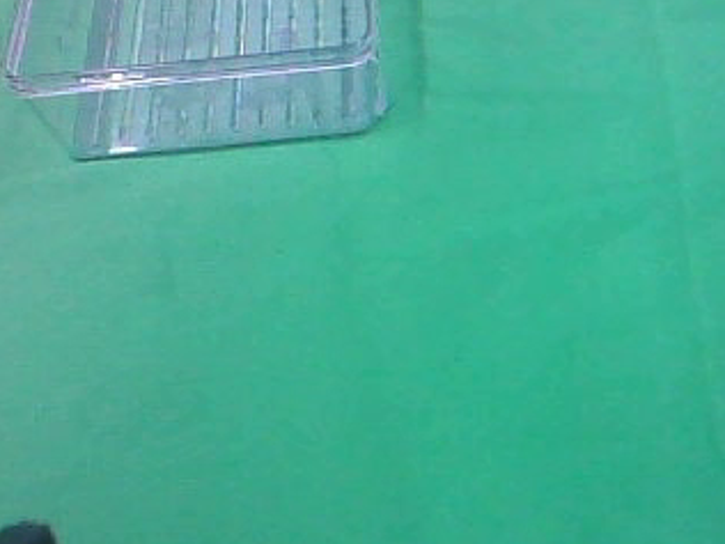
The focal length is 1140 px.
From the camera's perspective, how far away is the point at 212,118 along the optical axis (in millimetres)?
442

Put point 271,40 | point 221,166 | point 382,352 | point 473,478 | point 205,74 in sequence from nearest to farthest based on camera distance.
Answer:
point 473,478 → point 382,352 → point 205,74 → point 221,166 → point 271,40

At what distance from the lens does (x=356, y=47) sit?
1.349 feet

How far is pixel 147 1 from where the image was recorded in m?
0.499

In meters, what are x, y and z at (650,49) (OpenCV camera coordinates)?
(0.113, -0.088, 0.447)

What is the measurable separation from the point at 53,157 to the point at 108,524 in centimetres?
15.8

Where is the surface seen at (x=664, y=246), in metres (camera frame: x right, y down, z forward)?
(0.105, -0.009, 0.393)

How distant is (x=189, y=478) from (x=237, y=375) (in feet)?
0.127

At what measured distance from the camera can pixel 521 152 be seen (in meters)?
0.426

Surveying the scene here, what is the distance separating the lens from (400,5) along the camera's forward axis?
479mm

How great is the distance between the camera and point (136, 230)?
427 mm

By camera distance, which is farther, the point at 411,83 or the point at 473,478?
the point at 411,83

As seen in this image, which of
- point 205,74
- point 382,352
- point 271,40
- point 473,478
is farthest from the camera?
point 271,40

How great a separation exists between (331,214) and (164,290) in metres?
0.065

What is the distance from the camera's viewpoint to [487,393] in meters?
0.369

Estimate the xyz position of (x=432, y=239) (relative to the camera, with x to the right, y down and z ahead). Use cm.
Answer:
(2.5, -1.1, 40.8)

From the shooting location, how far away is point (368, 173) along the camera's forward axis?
0.429 m

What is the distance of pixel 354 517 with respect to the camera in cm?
35.2

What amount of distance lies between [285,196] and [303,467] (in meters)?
0.111

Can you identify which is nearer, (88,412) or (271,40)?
(88,412)

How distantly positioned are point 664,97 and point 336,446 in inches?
7.31

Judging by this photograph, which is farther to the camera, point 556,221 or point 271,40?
point 271,40
